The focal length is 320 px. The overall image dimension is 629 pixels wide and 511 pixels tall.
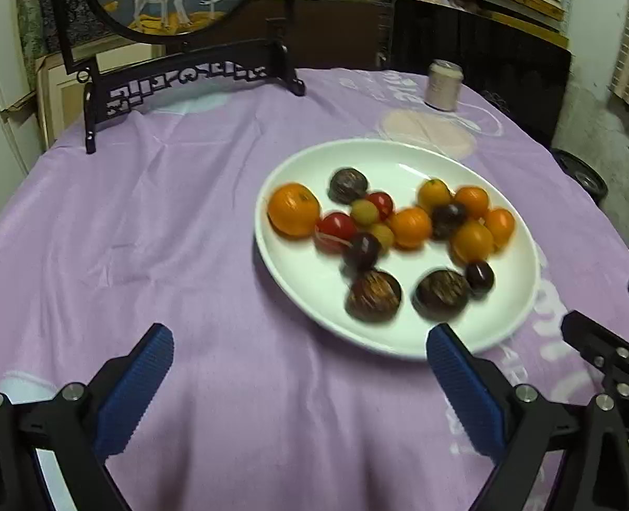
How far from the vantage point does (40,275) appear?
0.727 feet

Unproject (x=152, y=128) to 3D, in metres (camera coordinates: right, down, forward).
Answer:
(-0.244, -0.190, 0.414)

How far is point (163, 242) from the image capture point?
0.851ft

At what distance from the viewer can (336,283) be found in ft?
0.798

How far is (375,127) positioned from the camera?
0.443 metres

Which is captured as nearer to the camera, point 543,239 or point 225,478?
point 225,478

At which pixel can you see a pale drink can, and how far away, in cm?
(442,84), 48.9 cm

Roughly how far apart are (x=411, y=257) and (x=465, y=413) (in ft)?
0.639

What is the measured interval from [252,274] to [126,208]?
163mm

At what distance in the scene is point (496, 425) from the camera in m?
0.064

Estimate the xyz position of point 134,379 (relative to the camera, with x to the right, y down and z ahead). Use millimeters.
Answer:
(-53, 38, 80)

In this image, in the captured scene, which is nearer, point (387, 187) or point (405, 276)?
point (405, 276)

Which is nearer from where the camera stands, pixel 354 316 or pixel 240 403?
pixel 240 403

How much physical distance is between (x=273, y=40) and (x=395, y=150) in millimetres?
347

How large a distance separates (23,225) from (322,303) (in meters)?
0.357

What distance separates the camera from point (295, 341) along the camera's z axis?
213 mm

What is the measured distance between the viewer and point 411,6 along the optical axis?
86.9cm

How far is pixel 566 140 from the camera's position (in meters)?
1.185

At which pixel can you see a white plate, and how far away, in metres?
(403,159), 0.343 metres
